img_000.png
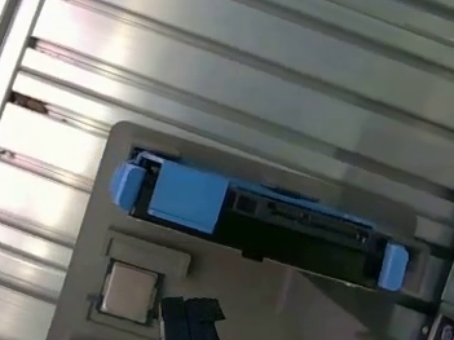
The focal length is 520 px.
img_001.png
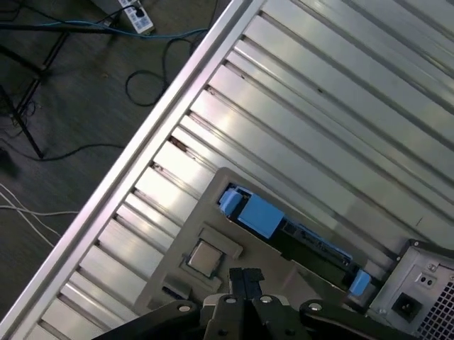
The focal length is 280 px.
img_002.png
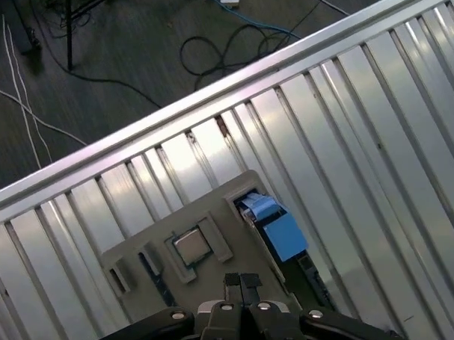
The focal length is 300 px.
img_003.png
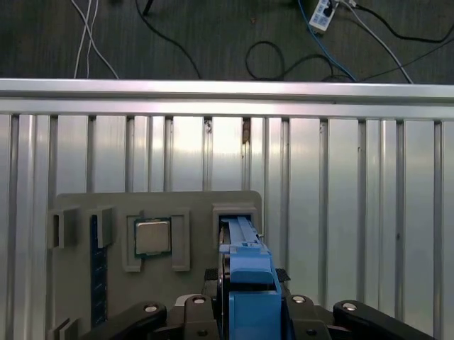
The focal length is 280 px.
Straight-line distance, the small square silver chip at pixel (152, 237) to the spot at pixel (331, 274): 18.5 centimeters.
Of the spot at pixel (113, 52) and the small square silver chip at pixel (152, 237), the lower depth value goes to the small square silver chip at pixel (152, 237).
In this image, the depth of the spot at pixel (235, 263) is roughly 12.5 centimeters.
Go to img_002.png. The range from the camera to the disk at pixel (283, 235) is 19.5 centimeters.
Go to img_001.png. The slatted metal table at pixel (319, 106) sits 36.1 centimeters from the camera.
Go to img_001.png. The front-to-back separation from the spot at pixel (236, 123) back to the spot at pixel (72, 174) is 83.2 centimeters.
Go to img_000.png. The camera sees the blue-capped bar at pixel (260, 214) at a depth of 20.5 centimeters.
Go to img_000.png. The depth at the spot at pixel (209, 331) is 14.6 centimeters.
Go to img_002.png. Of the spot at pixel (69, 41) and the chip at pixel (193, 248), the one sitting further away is the spot at pixel (69, 41).
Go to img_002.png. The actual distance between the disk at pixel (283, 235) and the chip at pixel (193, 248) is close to 16.3 centimeters.
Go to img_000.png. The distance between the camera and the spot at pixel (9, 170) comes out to 33.8 centimeters.
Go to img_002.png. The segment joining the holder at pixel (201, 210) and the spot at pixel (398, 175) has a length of 24.3 centimeters.
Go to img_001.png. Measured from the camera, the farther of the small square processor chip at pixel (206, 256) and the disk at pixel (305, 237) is the small square processor chip.
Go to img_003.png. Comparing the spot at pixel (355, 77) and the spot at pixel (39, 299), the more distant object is the spot at pixel (355, 77).
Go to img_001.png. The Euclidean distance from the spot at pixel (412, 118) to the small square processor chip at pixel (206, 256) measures 31.6 centimeters.
